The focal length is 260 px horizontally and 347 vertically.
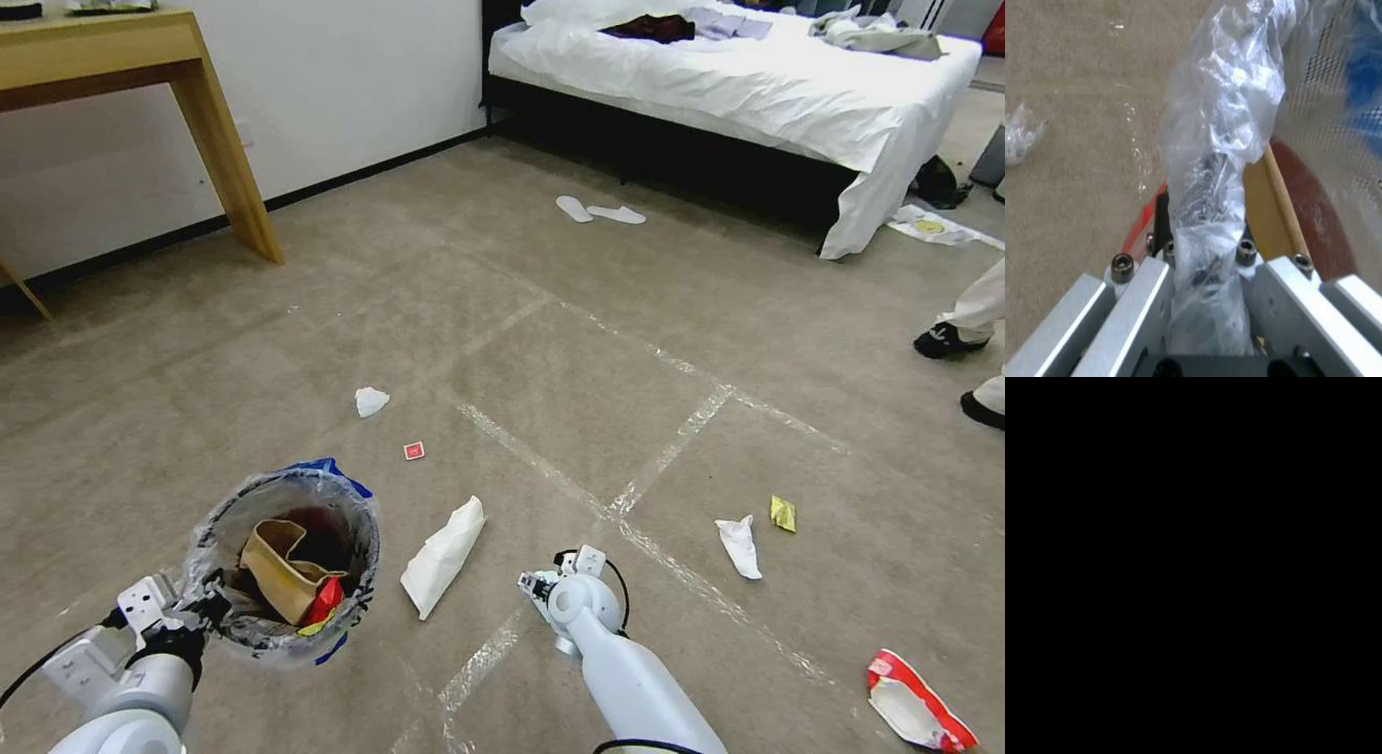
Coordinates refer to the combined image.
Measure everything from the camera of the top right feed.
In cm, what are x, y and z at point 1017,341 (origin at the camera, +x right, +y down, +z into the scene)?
(-25.5, 16.6, 34.5)

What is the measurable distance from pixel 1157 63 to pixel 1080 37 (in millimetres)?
188

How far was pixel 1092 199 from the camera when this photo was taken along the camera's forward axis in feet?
1.507

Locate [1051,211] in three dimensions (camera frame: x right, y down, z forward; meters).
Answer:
(-0.247, 0.030, 0.422)

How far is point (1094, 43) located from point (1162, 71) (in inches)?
6.75

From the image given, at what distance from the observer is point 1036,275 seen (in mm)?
381

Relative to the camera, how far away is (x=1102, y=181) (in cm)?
47.8

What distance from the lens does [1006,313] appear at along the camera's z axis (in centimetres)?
34.9

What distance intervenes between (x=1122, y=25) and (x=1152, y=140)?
0.271 m

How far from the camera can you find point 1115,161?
50.4cm

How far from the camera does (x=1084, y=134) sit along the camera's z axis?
19.51 inches

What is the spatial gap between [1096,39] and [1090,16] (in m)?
0.065

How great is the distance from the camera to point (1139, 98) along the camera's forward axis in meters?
0.585

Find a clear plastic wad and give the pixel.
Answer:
[1010, 137]

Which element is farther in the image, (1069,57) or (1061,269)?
(1069,57)

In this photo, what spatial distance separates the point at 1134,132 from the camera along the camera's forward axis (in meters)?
0.547

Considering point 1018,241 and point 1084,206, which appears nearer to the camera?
point 1018,241

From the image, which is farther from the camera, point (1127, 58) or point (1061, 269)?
point (1127, 58)
